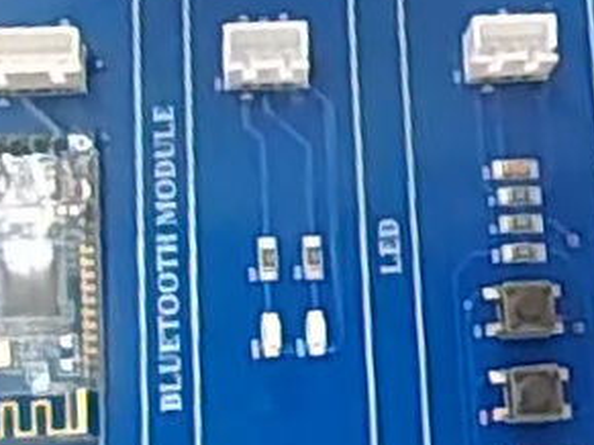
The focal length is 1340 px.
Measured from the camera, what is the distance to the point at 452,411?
0.533 feet

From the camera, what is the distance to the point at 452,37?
0.173 metres

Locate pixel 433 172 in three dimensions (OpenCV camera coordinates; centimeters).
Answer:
(1.7, -0.6, 16.9)

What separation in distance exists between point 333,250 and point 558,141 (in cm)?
3.2

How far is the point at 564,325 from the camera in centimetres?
16.4

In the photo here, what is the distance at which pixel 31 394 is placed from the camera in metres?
0.157

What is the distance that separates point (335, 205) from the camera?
167 millimetres

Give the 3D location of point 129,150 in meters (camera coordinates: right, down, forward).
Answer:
(-0.021, -0.009, 0.168)

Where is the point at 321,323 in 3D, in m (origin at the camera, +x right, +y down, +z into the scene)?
(0.003, 0.012, 0.164)

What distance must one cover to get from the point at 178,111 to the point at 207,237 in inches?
0.66

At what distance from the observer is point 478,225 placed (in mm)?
167

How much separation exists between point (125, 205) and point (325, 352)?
0.100 feet

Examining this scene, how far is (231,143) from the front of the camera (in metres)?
0.168

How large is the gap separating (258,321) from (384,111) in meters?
0.031

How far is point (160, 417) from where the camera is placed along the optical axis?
0.527 feet

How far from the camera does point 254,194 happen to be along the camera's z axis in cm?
16.7

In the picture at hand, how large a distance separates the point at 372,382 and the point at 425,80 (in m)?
0.039
